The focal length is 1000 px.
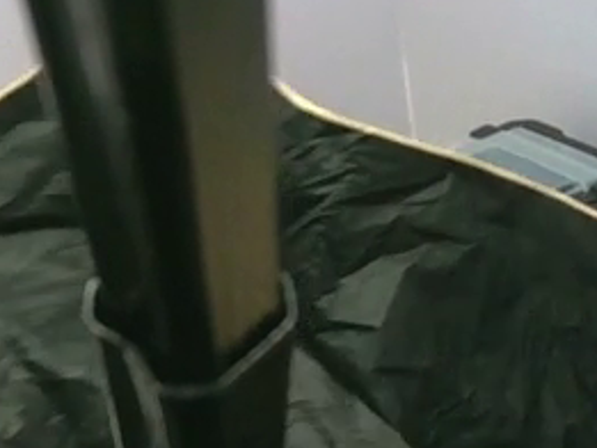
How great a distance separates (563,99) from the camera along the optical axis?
0.744 m

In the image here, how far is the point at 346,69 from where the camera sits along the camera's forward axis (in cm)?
87.7

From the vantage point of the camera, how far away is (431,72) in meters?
0.876

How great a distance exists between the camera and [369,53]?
0.882 m

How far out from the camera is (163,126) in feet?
0.156

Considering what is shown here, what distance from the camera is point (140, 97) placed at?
4.7cm

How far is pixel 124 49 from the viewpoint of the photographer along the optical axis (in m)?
0.045

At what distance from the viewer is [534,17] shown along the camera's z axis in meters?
0.738
